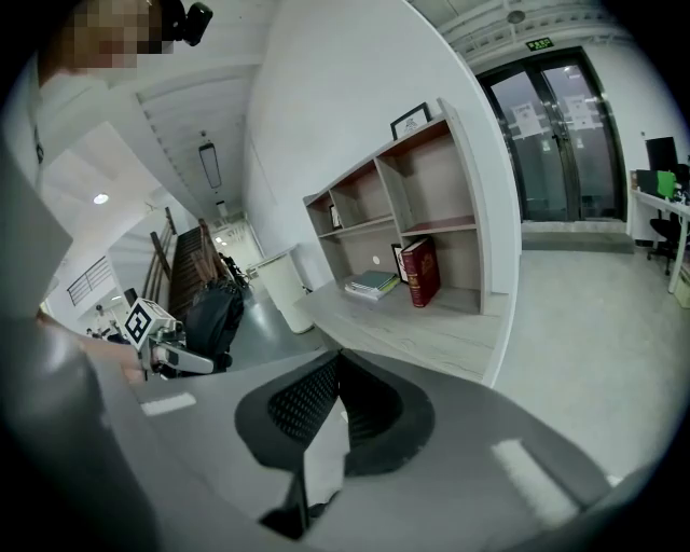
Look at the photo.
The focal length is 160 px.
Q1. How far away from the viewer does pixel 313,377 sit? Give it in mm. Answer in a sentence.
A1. The range from the camera to pixel 313,377 is 78 millimeters.

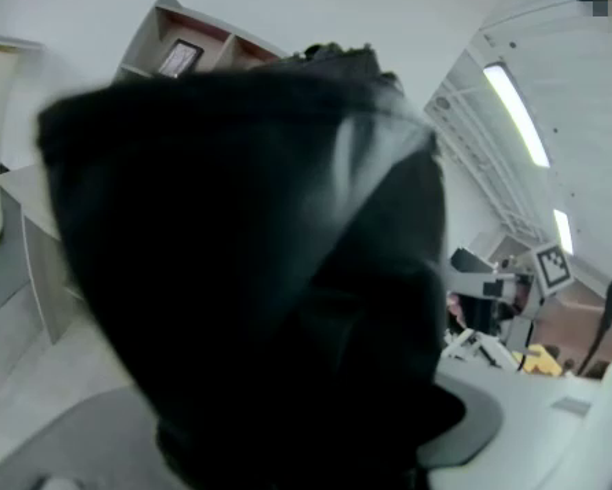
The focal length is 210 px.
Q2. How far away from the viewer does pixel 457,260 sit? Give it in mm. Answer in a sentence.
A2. The range from the camera to pixel 457,260 is 2394 millimeters.

